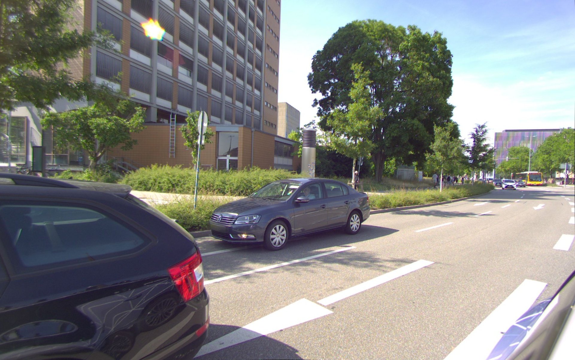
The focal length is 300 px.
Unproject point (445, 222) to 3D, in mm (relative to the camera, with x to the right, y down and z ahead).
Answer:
(5580, 1520, 10269)

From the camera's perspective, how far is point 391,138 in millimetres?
30116

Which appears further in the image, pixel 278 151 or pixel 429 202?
pixel 278 151

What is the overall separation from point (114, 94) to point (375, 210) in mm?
10274

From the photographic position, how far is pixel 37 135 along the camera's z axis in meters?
26.4

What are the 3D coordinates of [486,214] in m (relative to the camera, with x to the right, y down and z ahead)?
(8.77, 1.55, 12.86)

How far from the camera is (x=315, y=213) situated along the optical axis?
266 inches

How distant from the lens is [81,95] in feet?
20.5

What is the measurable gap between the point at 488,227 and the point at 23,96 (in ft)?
39.6

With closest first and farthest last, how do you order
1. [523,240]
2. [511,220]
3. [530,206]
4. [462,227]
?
1. [523,240]
2. [462,227]
3. [511,220]
4. [530,206]

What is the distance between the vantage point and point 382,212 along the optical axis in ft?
42.6

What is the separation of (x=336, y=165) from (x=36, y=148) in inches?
1308

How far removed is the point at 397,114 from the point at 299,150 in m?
13.6

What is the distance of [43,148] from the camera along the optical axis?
2199cm

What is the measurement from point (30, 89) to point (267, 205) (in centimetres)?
480

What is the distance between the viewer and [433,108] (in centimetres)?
3080

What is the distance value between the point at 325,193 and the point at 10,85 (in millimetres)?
6706

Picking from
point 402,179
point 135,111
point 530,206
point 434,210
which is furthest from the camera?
point 402,179

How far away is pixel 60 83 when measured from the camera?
219 inches

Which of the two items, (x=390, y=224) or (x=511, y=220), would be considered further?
(x=511, y=220)

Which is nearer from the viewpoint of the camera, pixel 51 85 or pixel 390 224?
pixel 51 85

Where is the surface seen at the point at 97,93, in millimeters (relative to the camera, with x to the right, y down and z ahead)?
(-4031, -1737, 6438)

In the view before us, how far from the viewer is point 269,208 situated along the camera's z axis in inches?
241
